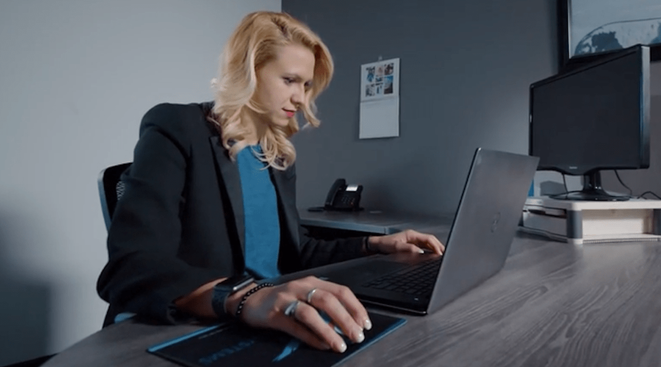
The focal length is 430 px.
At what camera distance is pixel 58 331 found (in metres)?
1.81

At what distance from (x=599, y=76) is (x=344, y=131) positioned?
1.34 metres

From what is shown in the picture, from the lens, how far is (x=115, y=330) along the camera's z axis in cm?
53

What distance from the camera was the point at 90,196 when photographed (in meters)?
1.89

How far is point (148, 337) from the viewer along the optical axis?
0.51 m

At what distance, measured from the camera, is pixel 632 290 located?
28.3 inches

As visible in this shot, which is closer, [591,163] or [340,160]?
[591,163]

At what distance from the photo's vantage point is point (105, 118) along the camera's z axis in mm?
1928

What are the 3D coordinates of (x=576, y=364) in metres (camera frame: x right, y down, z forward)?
(0.25, 0.18, 0.43)

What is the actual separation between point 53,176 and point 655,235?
2.15 meters

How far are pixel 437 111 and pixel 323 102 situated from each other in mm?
721

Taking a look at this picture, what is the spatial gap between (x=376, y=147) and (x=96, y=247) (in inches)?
55.0

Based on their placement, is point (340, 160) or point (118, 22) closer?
point (118, 22)

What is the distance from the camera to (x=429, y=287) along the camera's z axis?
70 cm

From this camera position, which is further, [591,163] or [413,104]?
[413,104]

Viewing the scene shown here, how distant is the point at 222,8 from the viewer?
96.1 inches

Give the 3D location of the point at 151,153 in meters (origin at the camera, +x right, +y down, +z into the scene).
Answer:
(-0.37, -0.06, 0.89)

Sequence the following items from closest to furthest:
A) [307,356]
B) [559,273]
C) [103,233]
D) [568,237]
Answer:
[307,356]
[559,273]
[568,237]
[103,233]

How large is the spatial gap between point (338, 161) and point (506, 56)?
3.33 ft

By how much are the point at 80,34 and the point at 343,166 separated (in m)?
1.37

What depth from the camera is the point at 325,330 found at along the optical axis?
0.46 metres

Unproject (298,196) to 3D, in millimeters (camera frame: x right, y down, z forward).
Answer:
(-193, 77, 2623)

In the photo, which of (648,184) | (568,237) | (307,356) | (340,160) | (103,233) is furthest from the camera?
(340,160)
